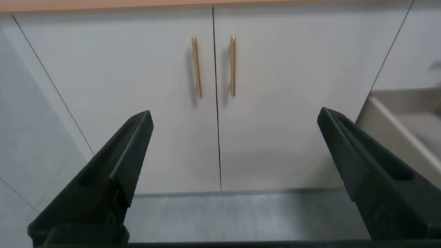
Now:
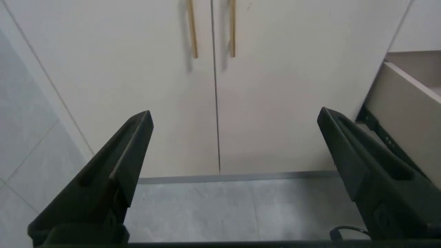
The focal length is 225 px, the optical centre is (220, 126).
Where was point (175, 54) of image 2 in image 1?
[181, 92]
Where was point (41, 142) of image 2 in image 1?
[61, 168]
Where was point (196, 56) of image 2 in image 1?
[200, 96]
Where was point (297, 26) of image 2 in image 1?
[290, 70]
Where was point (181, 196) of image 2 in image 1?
[185, 210]
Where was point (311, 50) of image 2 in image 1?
[303, 89]
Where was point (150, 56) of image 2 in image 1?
[159, 94]
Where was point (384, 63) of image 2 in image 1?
[369, 97]
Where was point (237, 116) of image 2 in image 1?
[237, 142]
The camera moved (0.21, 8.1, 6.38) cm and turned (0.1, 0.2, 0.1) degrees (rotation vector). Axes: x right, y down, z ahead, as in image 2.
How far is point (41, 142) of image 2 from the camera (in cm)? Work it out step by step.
Same point in image 1: (61, 168)
Lens distortion: small
Corrected for the turn = (61, 168) rotated by (-0.1, -0.2, -0.1) degrees = (60, 169)
Shift in y = 169 - 142 = 27 px
Pixels from centre = 169 - 126 = 43 px
Depth = (focal length * move down - pixels from centre * move ahead) / shift = (225 * 8.1 - 43 * 6.38) / 27 = (1822.5 - 274.34) / 27 = 1548.16 / 27 = 57.3 cm
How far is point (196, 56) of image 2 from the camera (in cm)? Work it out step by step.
Same point in image 1: (200, 96)
Lens distortion: small
Corrected for the turn = (200, 96) rotated by (-0.1, -0.2, -0.1) degrees = (199, 96)
Shift in y = 96 - 56 = 40 px
Pixels from centre = 96 - 126 = -30 px
Depth = (focal length * move down - pixels from centre * move ahead) / shift = (225 * 8.1 - (-30) * 6.38) / 40 = (1822.5 - (-191.4)) / 40 = 2013.9 / 40 = 50.3 cm
